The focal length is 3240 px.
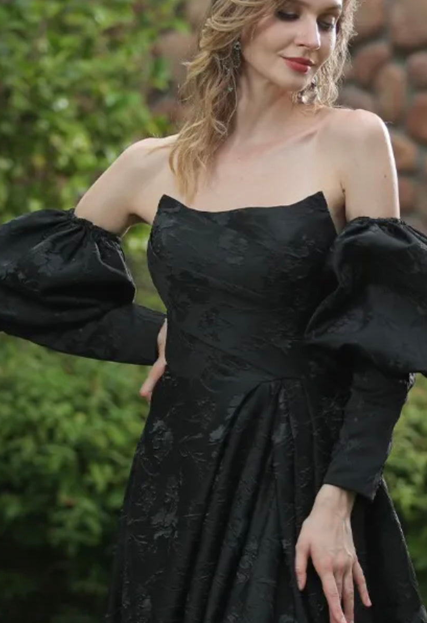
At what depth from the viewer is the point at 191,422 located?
5083 mm

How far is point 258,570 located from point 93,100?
225 inches

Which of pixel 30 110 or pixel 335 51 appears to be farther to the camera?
pixel 30 110

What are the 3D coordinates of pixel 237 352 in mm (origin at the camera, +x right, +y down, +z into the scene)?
(37, 64, 5000)

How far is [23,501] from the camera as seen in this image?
27.4 ft

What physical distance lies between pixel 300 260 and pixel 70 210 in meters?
0.96

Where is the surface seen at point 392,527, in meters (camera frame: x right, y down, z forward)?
(0.28, 0.34, 5.06)

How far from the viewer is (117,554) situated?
5374mm

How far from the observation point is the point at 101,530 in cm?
819

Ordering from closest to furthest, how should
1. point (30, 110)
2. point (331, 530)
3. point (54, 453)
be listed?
point (331, 530), point (54, 453), point (30, 110)

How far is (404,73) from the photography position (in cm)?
1263

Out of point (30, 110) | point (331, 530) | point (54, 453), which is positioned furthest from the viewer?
point (30, 110)

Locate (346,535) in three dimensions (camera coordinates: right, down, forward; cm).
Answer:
(20, 33, 480)

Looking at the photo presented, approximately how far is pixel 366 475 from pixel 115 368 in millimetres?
4308

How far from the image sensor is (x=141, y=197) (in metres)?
5.42

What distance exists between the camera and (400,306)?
477 cm

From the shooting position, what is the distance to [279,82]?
495 cm

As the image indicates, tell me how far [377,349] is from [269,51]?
55 centimetres

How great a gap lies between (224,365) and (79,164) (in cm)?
498

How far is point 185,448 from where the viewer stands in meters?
5.08

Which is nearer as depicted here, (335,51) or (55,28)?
(335,51)

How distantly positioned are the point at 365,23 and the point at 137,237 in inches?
116

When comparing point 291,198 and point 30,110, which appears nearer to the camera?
point 291,198
